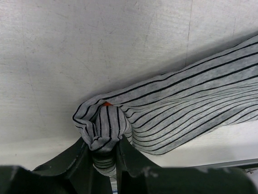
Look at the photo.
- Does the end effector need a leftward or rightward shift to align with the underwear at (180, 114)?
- Right.
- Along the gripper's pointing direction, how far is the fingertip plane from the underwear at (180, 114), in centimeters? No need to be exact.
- 1 cm.
